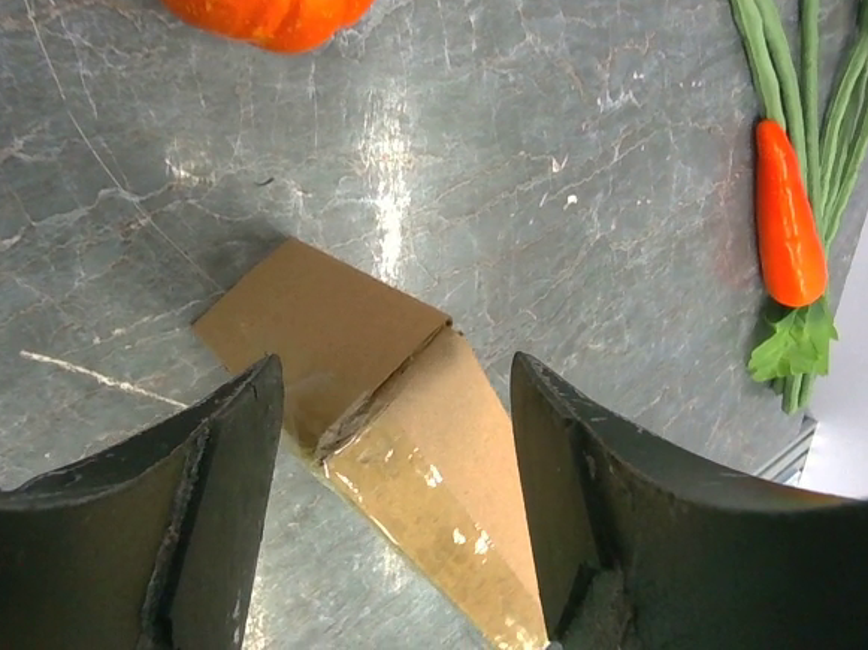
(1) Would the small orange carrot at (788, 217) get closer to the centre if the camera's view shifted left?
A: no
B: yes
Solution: A
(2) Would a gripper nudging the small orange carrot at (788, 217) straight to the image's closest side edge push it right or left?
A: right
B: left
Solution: A
